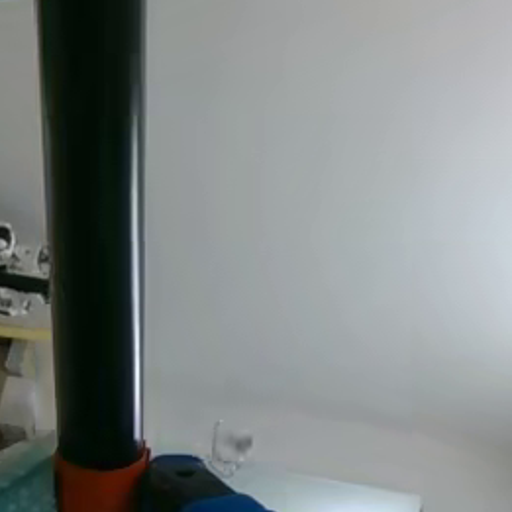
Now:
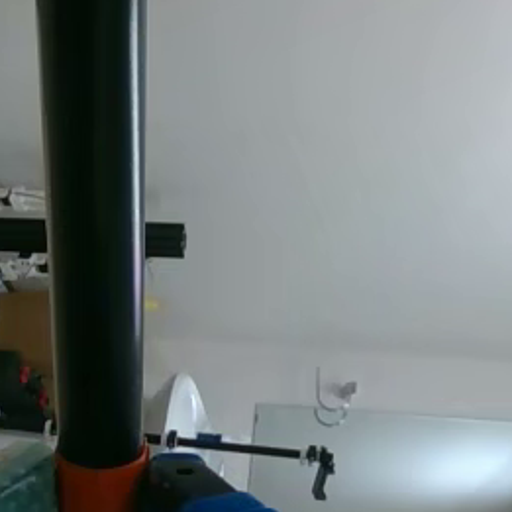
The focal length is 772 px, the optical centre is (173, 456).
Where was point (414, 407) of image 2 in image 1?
[307, 466]
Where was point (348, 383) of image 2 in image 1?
[244, 437]
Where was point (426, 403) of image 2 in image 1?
[318, 464]
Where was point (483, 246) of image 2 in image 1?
[385, 323]
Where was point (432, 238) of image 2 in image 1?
[338, 310]
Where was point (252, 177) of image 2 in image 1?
[167, 229]
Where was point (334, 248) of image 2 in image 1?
[243, 307]
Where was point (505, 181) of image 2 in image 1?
[411, 267]
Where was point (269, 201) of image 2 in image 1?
[183, 254]
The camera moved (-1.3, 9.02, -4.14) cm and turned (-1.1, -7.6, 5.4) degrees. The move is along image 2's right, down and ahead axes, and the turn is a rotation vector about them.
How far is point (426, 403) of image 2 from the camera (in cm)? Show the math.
Match in image 1: (318, 464)
Lens distortion: small
Corrected for the turn = (318, 464) rotated by (1.1, 7.6, -5.4) degrees = (427, 430)
Shift in y = 430 - 403 = 27 px
Pixels from centre = 430 - 456 = -26 px
Depth = (focal length × move down - pixels from centre × move ahead) / shift = (772 × 9.02 - (-26) × (-4.14)) / 27 = (6963.44 - 107.64) / 27 = 6855.8 / 27 = 253.9 cm
